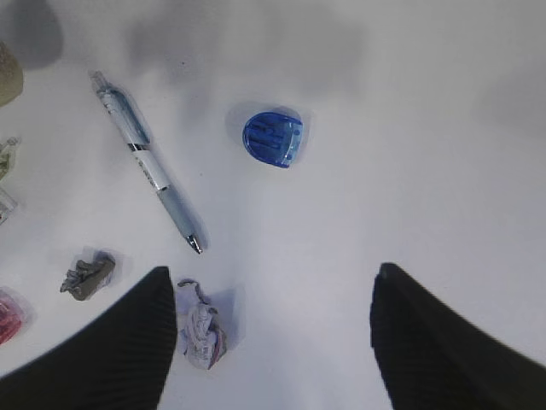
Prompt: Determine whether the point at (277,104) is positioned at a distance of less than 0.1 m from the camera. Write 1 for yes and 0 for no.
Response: 0

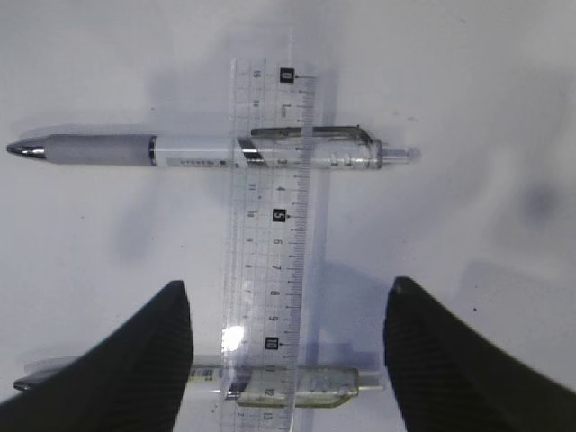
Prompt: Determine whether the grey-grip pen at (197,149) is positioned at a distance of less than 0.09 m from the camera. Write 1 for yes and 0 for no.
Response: 0

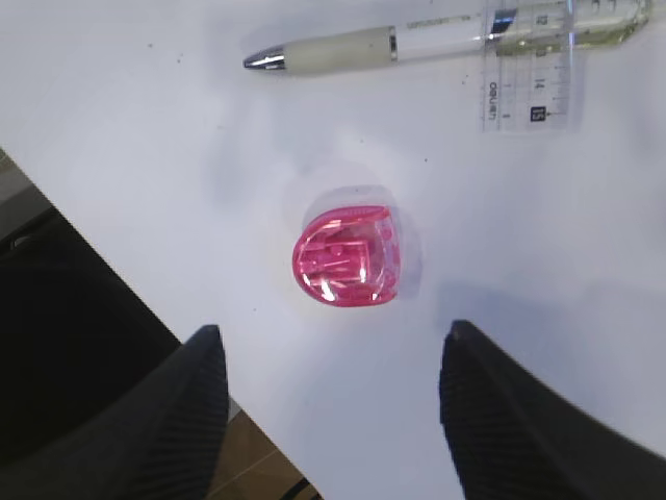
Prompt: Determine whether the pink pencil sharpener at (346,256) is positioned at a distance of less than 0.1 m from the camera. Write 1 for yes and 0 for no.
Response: 0

